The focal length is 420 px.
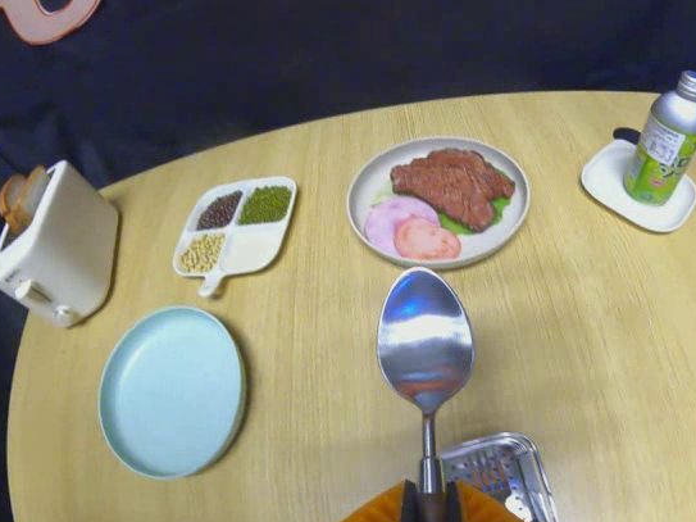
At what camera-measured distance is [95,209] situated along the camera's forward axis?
0.578 m

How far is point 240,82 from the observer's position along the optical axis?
682mm

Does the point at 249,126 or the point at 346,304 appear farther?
the point at 249,126

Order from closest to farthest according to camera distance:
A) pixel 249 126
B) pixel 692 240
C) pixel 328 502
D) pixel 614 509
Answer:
1. pixel 614 509
2. pixel 328 502
3. pixel 692 240
4. pixel 249 126

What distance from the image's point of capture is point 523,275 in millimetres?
377

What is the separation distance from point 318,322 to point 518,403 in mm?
213

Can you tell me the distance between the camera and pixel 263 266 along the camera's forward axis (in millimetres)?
469

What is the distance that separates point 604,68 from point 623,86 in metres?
0.064

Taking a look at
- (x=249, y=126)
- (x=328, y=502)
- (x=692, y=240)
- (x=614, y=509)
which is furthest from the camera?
(x=249, y=126)

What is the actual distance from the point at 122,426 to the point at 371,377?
29.9 cm

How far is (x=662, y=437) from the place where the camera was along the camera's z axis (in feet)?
0.790

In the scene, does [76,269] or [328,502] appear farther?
[76,269]

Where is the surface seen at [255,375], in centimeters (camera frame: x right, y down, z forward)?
(-9.7, 12.7, 40.3)

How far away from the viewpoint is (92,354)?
489 millimetres

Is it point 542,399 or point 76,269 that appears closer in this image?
point 542,399

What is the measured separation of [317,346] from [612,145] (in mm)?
465

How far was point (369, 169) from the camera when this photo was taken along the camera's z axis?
0.506 m

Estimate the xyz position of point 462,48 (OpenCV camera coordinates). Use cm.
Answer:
(16.2, -40.8, 59.0)

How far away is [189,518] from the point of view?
1.062ft

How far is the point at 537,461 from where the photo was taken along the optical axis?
0.873 ft

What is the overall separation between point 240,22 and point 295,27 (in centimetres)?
9.4

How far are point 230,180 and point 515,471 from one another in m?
0.580

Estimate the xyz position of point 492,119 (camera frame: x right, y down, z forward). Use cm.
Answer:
(19.6, -24.0, 55.2)
